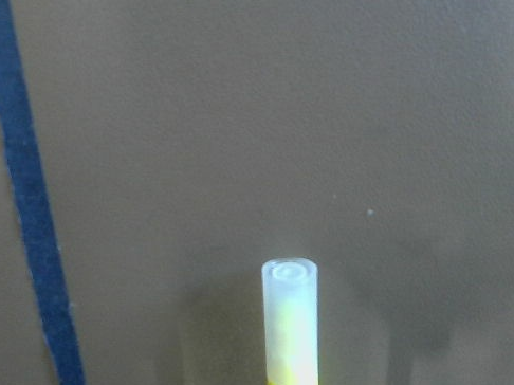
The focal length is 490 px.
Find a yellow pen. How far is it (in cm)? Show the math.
Location: (289, 340)
Edges: (264, 341), (317, 340)
Apparent size = sqrt((317 - 264)^2 + (341 - 340)^2) = 53 px
Real size: about 1.6 cm
Depth = focal length * real size / apparent size = 490 * 1.6 / 53 = 14.8 cm
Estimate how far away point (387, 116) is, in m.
0.135
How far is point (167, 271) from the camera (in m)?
0.147
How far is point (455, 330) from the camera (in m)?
0.153
